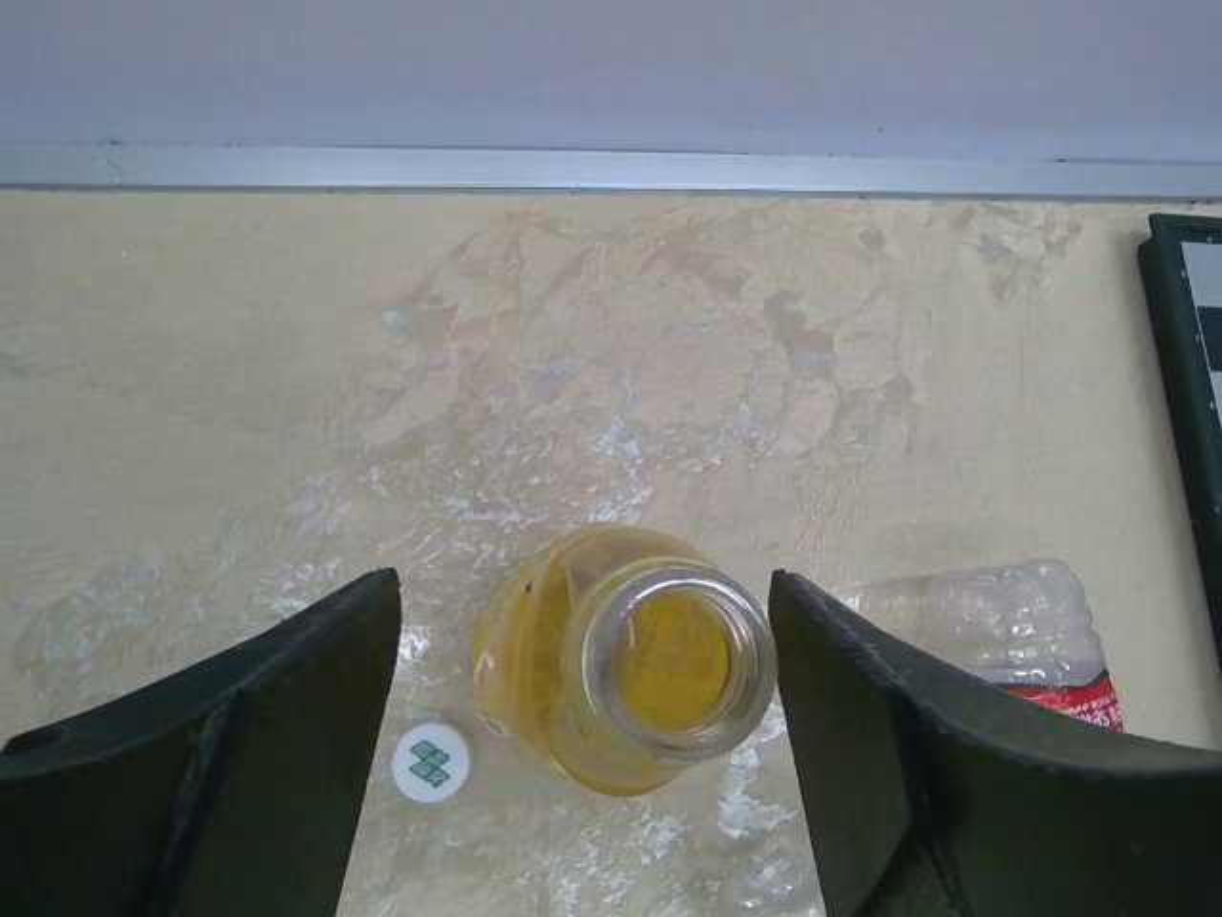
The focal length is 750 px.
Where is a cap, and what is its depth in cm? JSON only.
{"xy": [430, 765], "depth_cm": 27.8}
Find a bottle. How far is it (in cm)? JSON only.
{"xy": [1012, 625], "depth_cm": 28.0}
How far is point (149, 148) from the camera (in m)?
0.338
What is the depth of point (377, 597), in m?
0.130
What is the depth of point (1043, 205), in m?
0.399
